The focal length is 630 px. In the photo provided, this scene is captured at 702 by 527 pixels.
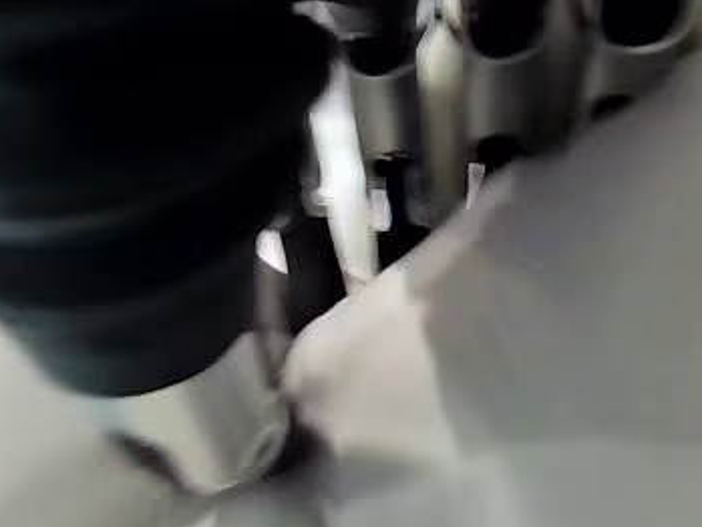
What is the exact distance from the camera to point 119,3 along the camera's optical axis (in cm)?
6.2

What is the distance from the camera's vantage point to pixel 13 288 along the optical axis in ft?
0.27

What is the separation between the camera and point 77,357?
0.308 feet

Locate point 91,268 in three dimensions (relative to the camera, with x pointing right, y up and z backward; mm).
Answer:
(-33, -1, -82)

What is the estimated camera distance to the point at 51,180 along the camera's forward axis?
0.07m

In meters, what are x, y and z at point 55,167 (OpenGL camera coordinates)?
(-0.031, 0.010, -0.069)

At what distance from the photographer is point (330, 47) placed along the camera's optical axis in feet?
0.27

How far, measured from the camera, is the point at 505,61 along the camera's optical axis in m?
0.12

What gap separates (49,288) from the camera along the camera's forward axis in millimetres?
83

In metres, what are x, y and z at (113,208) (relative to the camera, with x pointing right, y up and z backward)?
(-0.027, 0.006, -0.076)

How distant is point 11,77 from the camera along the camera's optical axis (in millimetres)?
64

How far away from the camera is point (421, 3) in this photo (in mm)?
121
